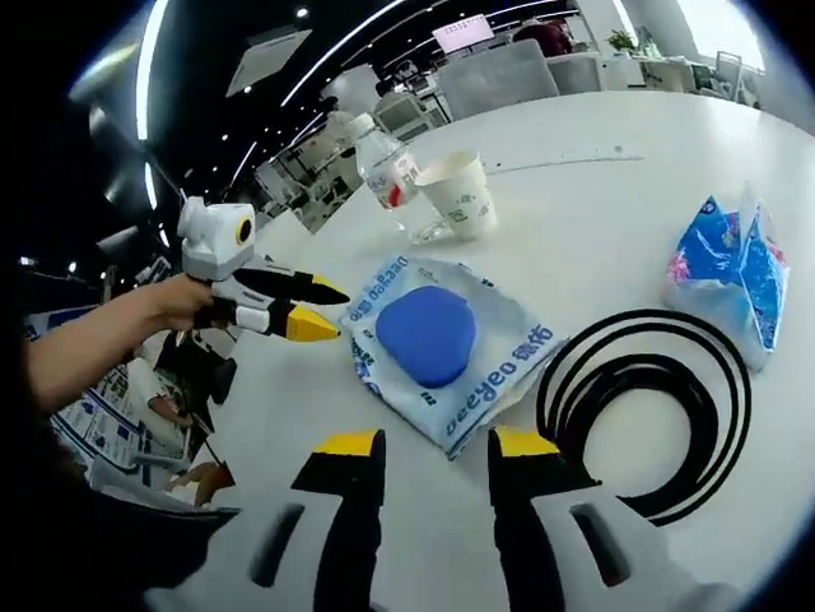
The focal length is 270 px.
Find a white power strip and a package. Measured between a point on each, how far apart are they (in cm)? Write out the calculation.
White power strip: at (573, 160), depth: about 31.2 cm
Package: at (494, 362), depth: about 18.1 cm
Offset across the image: about 30.7 cm
Depth offset = 31.2 - 18.1 = 13.1 cm
Distance = sqrt(offset across the image^2 + depth offset^2) = sqrt(30.7^2 + 13.1^2) = 33.4 cm
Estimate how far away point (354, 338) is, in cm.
27.5
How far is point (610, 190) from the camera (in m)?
0.237
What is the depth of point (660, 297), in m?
0.146
